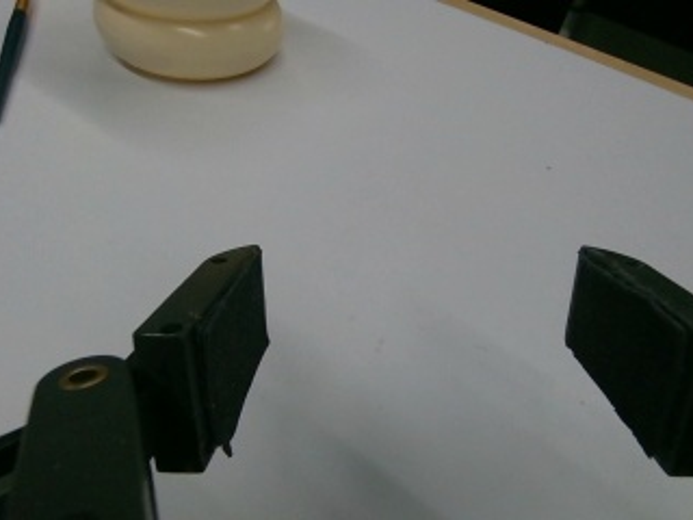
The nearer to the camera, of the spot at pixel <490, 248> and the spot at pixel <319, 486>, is the spot at pixel <319, 486>.
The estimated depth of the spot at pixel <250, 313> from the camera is 9.2 centimetres.
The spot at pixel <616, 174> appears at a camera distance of 25.7 centimetres.
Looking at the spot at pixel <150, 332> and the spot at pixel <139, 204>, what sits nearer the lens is the spot at pixel <150, 332>.
